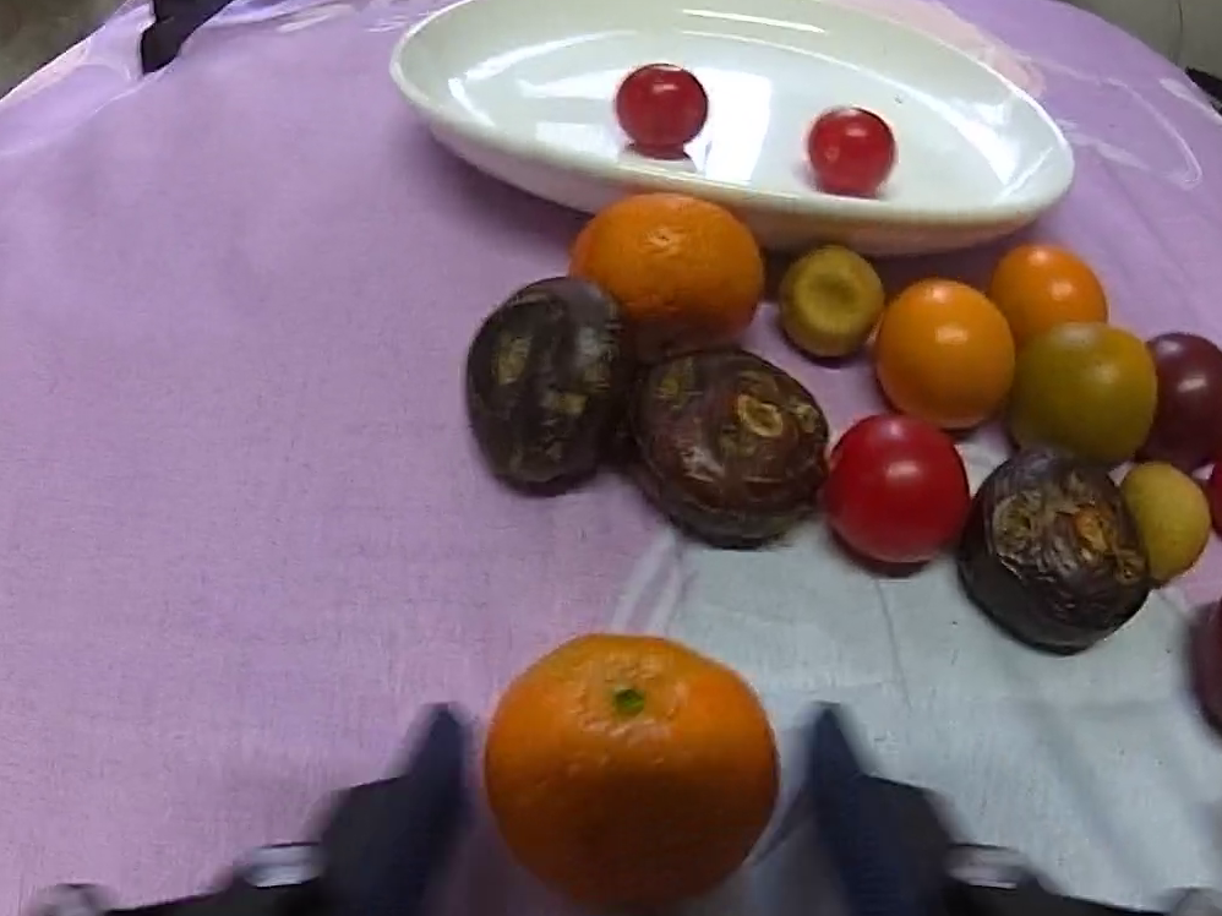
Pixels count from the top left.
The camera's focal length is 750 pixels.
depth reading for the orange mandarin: 9.5 cm.
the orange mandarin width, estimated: 4.2 cm.
